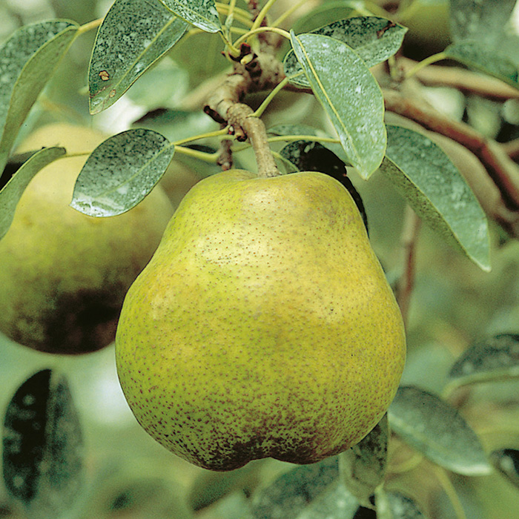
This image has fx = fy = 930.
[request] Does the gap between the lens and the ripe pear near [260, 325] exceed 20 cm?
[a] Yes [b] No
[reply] [a]
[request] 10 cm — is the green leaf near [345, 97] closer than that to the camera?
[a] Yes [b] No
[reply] [b]
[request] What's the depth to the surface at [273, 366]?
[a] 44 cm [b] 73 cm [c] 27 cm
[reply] [c]
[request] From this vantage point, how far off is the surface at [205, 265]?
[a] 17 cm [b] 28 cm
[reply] [b]
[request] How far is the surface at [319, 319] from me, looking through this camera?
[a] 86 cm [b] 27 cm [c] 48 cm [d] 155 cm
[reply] [b]
